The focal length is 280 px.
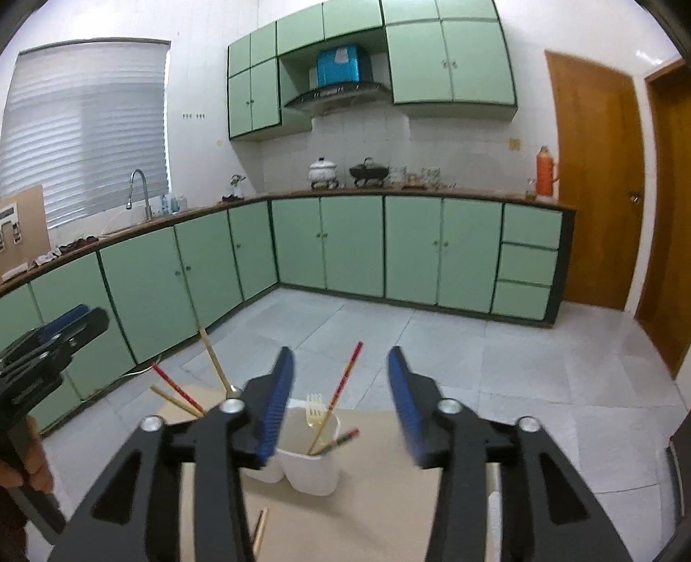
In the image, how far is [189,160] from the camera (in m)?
1.871

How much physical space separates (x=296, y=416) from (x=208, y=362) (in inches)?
51.91

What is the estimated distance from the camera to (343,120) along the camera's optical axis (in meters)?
2.104

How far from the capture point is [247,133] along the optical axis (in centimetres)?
207.9

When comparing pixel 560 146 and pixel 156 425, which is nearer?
pixel 156 425

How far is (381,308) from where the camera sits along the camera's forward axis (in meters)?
1.891

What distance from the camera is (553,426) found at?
0.787 m

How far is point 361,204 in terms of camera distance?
1.760m

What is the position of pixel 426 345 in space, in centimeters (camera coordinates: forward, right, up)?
(145.5, 44.9, -35.1)

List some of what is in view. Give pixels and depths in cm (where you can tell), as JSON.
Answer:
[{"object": "fork", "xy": [314, 409], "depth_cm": 30.6}, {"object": "red-patterned chopstick", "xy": [338, 393]}]

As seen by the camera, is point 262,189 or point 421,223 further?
point 262,189

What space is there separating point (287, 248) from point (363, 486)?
200.4 cm

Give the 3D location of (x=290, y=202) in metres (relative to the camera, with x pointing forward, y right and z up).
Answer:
(1.996, -0.408, 0.590)

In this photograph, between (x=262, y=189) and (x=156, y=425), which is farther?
(x=262, y=189)

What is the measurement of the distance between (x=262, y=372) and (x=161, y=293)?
0.742 metres

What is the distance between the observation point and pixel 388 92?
1.612m

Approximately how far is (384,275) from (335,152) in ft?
3.943

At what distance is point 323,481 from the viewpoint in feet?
0.917
